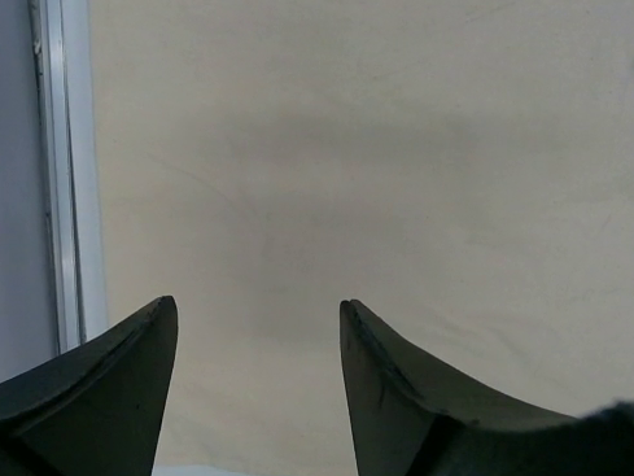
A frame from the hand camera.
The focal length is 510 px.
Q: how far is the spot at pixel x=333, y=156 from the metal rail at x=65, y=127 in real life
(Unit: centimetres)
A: roughly 17.5 cm
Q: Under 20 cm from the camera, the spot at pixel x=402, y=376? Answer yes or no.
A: Yes.
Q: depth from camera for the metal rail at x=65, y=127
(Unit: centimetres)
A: 31.9 cm from the camera.
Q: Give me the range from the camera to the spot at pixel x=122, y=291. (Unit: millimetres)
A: 320 mm from the camera.
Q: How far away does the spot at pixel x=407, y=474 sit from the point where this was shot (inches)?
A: 3.0 in, roughly.
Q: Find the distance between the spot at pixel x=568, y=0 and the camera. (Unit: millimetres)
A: Depth: 282 mm.
